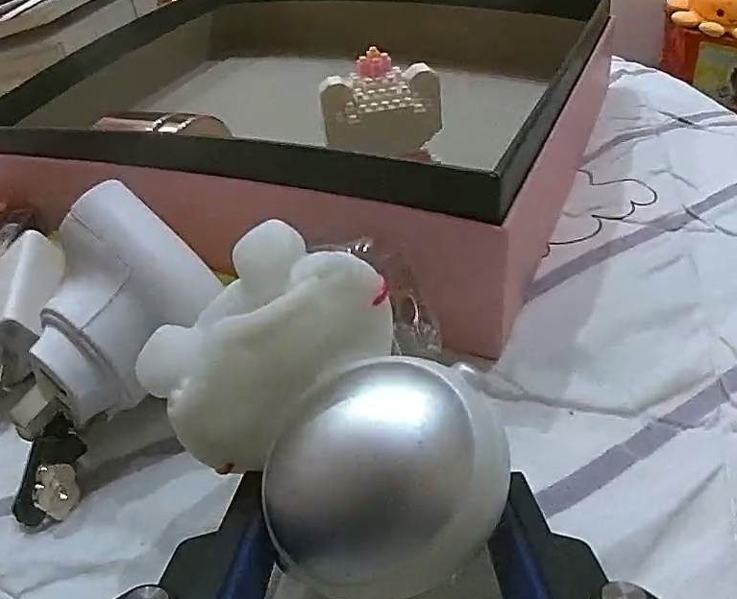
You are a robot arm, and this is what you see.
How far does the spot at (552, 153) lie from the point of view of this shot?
0.18 m.
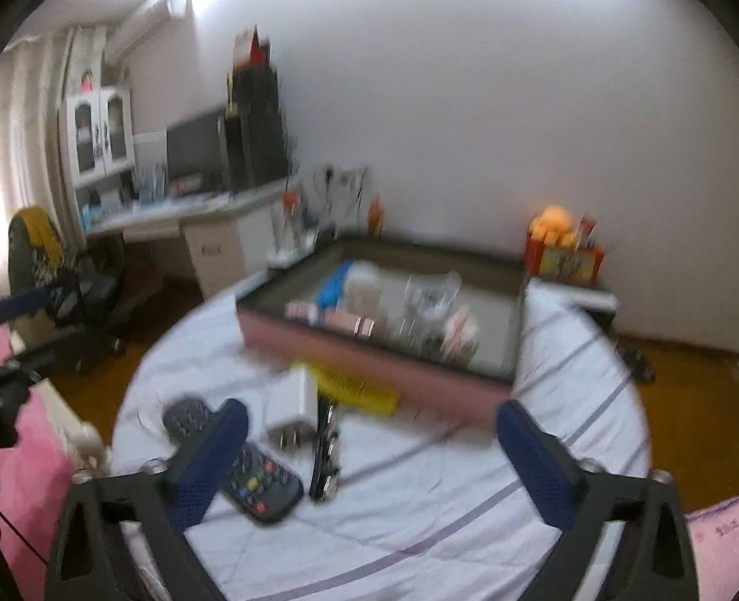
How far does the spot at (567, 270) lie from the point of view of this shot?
1.07 m.
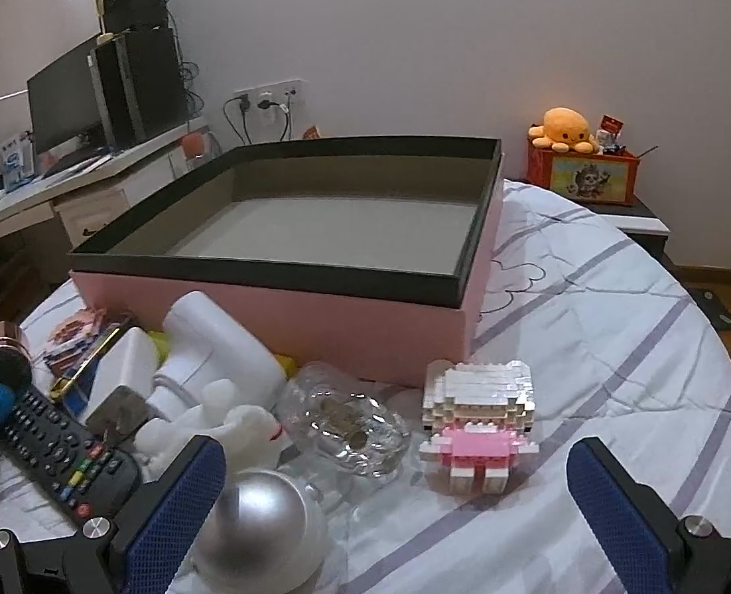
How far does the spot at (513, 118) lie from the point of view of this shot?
1.19 m.
